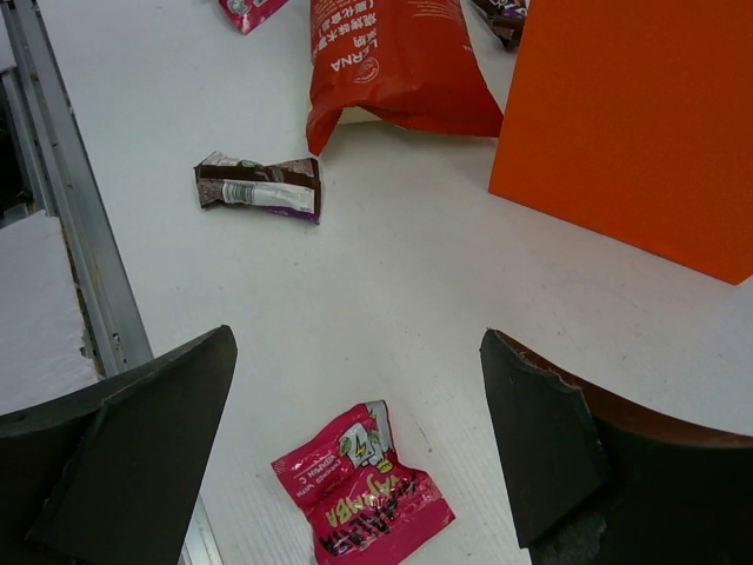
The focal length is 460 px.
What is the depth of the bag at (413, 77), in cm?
40.3
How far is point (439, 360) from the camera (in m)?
0.346
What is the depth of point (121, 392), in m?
0.090
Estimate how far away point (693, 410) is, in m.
0.318
